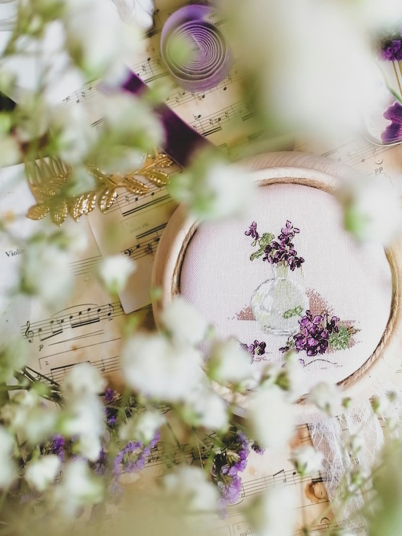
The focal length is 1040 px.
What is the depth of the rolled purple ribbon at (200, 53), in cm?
53.8
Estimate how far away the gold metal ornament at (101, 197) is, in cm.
53.0
